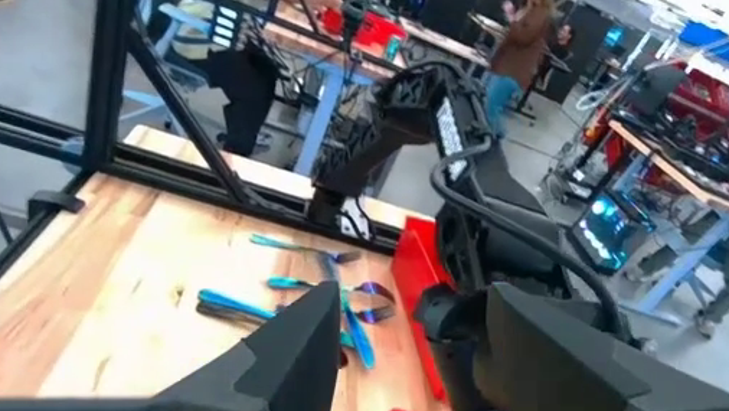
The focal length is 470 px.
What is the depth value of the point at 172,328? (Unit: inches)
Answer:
About 21.6 inches.
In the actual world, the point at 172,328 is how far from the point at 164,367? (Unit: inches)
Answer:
About 2.2 inches.
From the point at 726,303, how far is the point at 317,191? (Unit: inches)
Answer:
About 150.6 inches.
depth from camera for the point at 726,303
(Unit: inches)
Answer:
About 131.6 inches.
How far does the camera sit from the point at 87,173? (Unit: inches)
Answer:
About 28.2 inches.
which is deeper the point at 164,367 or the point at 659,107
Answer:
The point at 659,107.
